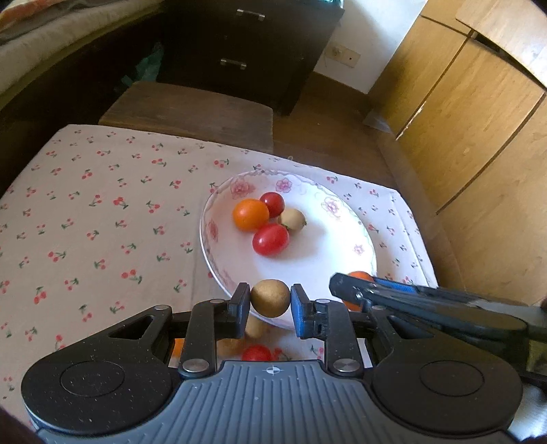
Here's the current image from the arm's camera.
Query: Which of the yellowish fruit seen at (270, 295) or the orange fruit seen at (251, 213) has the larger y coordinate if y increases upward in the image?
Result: the orange fruit
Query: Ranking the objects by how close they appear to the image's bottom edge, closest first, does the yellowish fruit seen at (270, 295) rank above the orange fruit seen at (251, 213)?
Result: yes
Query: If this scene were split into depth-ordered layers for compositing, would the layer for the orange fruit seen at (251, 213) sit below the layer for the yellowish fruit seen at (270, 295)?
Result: yes
